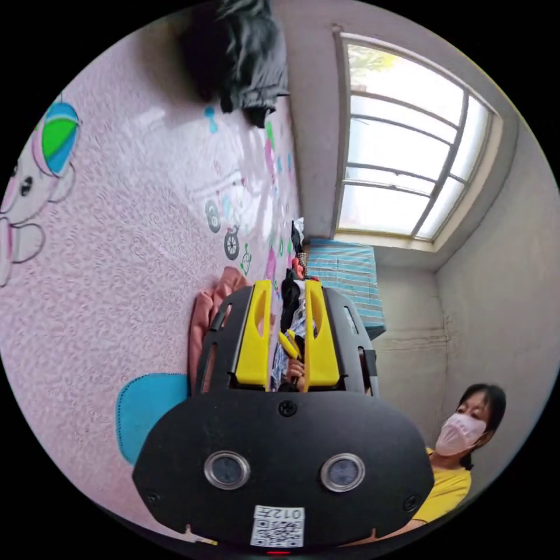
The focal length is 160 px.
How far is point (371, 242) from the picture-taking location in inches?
78.18

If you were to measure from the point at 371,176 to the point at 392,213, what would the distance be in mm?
631

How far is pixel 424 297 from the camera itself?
203.4 cm

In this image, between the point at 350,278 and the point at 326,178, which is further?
the point at 350,278

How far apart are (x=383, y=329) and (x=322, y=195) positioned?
1592 mm

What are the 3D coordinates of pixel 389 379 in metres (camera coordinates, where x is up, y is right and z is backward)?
(-1.315, 1.490, -1.743)

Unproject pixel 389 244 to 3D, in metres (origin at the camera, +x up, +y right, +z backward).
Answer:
(0.542, 1.486, -1.923)

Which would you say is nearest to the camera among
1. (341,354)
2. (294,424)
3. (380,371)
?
(294,424)

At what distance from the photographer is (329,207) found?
5.478 ft

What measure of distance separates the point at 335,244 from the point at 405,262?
4.048ft

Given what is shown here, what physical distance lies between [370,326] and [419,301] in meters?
1.364

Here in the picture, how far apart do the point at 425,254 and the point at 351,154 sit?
1.784 meters

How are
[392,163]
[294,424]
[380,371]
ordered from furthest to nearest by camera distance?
[380,371]
[392,163]
[294,424]

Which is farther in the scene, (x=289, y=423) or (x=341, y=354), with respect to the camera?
(x=341, y=354)

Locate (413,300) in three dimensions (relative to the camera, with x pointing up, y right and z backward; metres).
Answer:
(-0.258, 2.074, -2.066)

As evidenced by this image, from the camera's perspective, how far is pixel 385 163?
122.5 cm

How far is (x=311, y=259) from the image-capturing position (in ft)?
6.594

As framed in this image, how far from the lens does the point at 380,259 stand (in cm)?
217.6

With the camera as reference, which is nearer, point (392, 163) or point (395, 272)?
point (392, 163)

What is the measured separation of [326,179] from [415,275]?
2144 mm

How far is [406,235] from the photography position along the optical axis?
6.210 ft

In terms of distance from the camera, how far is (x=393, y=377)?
1.741 metres

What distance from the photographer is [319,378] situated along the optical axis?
62 millimetres
